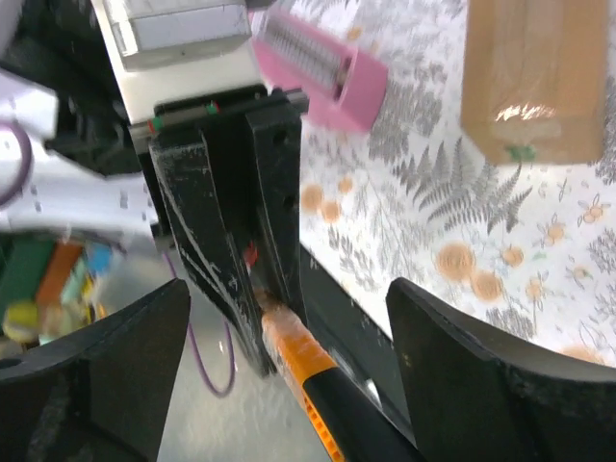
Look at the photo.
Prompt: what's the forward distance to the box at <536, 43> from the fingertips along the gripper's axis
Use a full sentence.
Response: Along where the gripper points, the separation between its tips and the box at <536, 43> is 23.9 cm.

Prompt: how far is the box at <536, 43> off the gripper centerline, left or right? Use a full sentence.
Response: Seen from the wrist camera, the box at <536, 43> is offset from the fingertips by 19.3 cm right.

